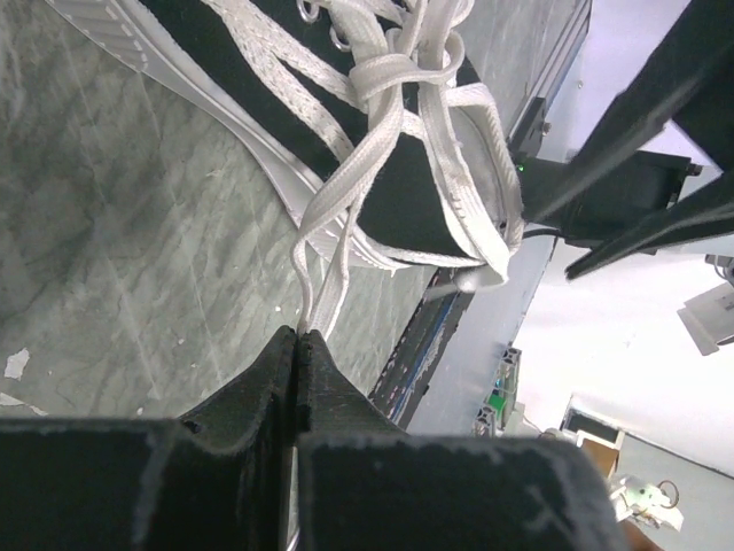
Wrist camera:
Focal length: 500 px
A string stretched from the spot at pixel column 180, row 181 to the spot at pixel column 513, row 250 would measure 13.6 centimetres.
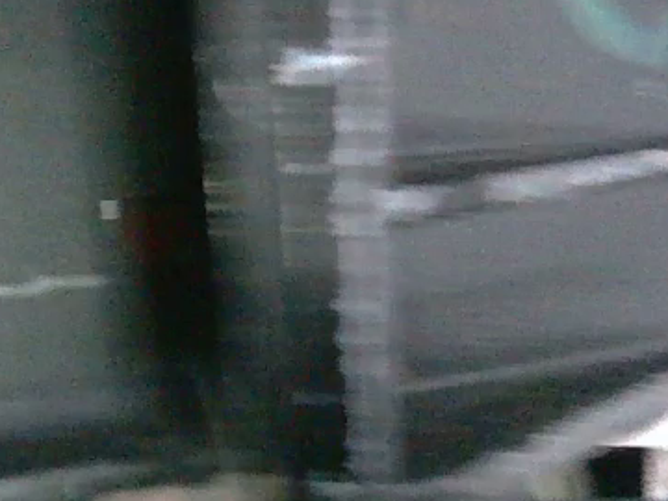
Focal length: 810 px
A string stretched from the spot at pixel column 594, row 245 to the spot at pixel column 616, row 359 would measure 1.3 centimetres.
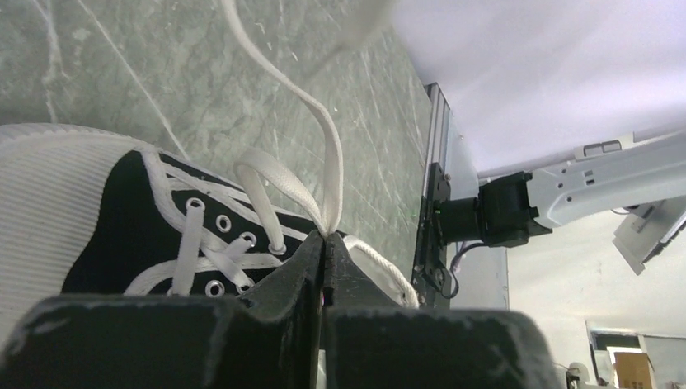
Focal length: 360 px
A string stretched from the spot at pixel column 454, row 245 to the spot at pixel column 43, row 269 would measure 51.7 centimetres.
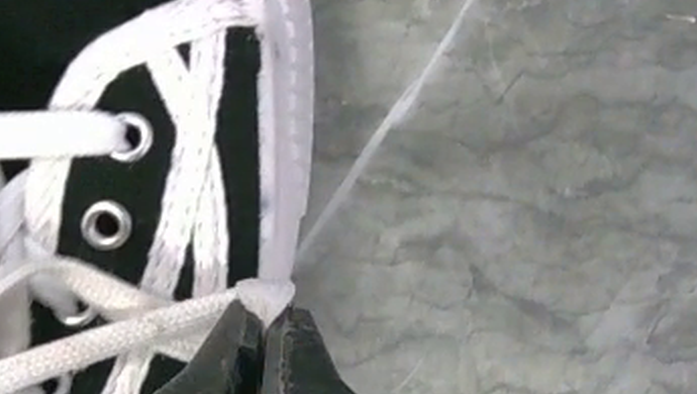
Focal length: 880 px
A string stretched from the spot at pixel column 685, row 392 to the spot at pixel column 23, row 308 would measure 14.8 centimetres.
